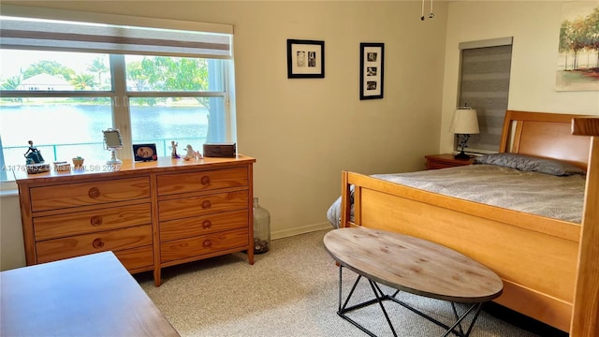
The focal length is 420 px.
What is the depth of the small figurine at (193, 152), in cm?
309.1
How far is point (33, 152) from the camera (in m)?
2.55
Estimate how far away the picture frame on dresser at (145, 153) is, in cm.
295.5
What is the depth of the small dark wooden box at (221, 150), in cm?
314.8
